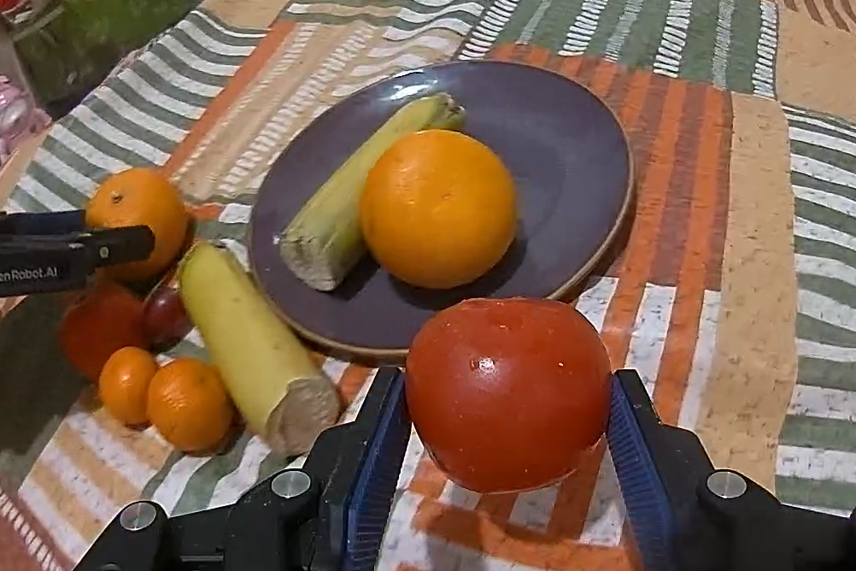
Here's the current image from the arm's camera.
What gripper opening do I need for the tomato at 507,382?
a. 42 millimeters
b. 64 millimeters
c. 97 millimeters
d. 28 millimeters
a

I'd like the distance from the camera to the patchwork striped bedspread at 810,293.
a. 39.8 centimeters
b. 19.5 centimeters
b

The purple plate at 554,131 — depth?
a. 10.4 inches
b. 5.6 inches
a

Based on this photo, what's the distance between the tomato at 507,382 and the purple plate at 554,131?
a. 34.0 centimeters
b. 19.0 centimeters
b

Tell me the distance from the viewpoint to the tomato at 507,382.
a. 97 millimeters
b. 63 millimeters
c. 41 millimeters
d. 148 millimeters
a

